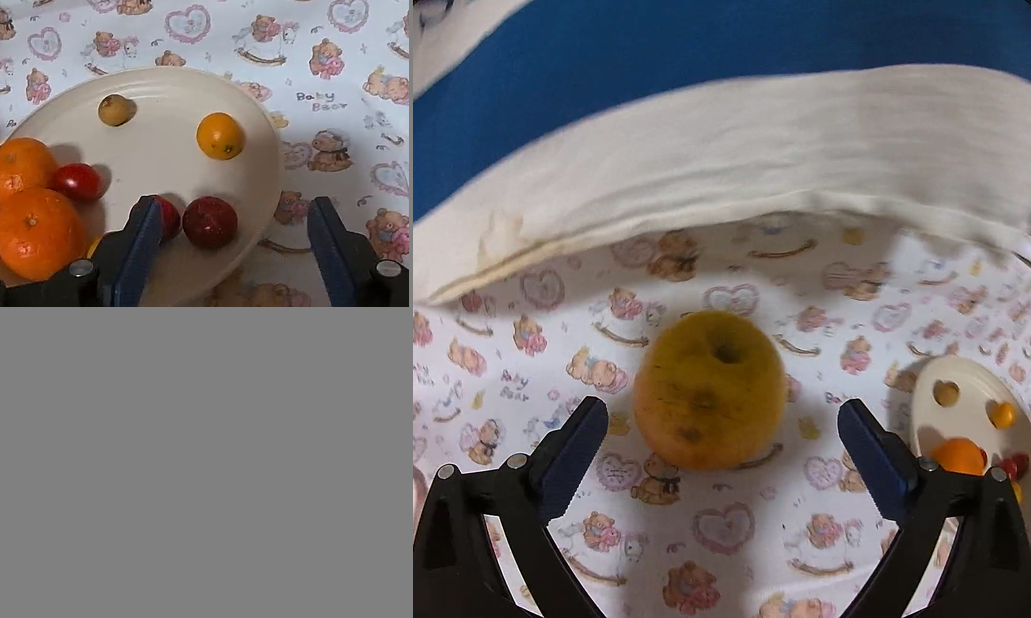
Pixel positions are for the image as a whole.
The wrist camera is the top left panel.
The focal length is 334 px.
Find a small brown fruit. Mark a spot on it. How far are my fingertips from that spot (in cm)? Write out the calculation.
Where the fingertips would meet: at (238, 208), depth ≈ 12.9 cm
Small brown fruit: at (116, 109), depth ≈ 23.0 cm
Ahead = object depth - fingertip depth = 23.0 - 12.9 = 10.1 cm
Right of the fingertips ≈ -8.7 cm
Down from the fingertips ≈ -4.2 cm
Straight-line distance = √(ahead² + right² + down²) = √(10.1² + (-8.7)² + (-4.2)²) = 14.0 cm
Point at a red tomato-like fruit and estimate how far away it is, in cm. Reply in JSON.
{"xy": [77, 181], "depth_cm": 17.3}
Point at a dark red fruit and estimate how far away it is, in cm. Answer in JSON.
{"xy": [210, 222], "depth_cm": 15.1}
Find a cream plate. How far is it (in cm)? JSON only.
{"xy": [181, 87], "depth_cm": 24.6}
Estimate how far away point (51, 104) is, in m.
0.232
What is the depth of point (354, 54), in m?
0.268
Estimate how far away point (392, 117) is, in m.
0.258
